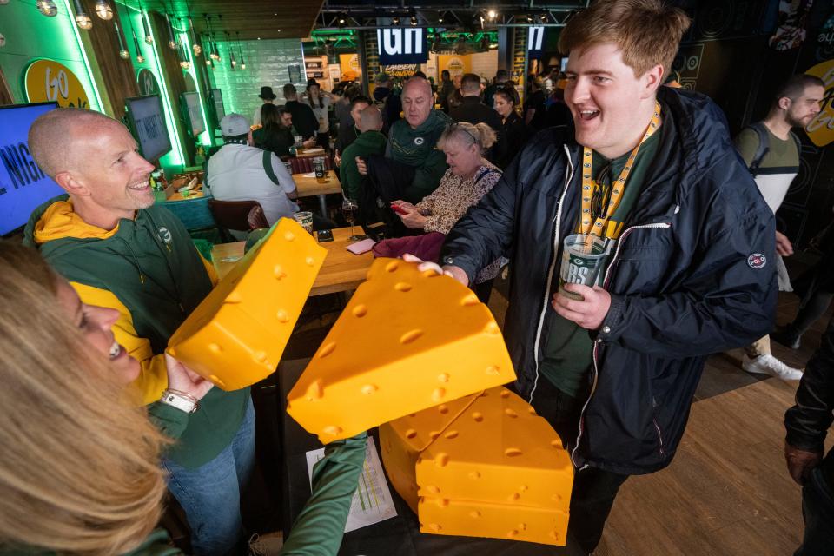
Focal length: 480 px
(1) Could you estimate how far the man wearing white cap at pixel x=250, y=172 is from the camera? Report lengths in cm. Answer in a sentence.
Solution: Seen from the camera, the man wearing white cap at pixel x=250, y=172 lies at a depth of 259.8cm.
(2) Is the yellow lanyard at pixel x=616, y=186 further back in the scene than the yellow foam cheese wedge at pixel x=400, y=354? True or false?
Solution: true
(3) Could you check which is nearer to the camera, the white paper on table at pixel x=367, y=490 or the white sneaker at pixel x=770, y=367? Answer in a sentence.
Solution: Comparing the white paper on table at pixel x=367, y=490 with the white sneaker at pixel x=770, y=367, the nearer to the camera is the white paper on table.
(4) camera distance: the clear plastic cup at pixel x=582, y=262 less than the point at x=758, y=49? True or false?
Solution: true
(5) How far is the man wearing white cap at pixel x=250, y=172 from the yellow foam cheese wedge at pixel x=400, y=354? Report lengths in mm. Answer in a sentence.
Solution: Going straight from the man wearing white cap at pixel x=250, y=172 to the yellow foam cheese wedge at pixel x=400, y=354 covers 2181mm.
